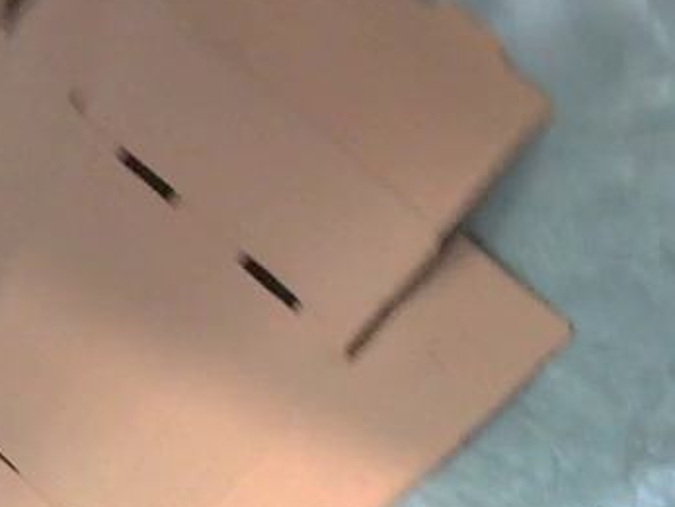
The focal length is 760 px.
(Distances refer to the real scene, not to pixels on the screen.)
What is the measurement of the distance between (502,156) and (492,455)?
0.265ft

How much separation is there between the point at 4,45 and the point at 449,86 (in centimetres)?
14.4

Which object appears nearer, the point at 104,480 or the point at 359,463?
the point at 359,463

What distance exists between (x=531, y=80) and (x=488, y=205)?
3.1 cm

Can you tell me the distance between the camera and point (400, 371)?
202 mm

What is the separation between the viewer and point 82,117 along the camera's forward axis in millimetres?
217

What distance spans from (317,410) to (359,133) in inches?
3.19

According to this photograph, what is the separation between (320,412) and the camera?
0.710 feet

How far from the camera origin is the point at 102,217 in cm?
22.3

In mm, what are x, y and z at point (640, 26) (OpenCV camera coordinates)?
(62, -47, 160)

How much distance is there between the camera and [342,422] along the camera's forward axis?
0.705ft

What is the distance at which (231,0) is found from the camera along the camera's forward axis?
0.190 m

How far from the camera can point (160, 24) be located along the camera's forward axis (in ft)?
0.653

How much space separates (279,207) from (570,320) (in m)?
0.077

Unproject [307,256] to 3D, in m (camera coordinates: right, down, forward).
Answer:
(-0.008, 0.001, 0.199)

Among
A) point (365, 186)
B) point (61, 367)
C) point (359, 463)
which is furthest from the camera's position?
point (61, 367)

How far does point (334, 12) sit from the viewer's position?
0.605 ft

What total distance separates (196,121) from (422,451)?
0.108m

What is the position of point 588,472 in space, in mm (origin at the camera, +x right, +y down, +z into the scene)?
(63, 55, 192)

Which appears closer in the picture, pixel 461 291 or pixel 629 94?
pixel 629 94

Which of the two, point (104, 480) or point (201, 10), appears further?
point (104, 480)

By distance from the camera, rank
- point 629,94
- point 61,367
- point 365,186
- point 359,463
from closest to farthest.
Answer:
point 629,94 → point 365,186 → point 359,463 → point 61,367

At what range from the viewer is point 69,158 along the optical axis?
0.735 ft
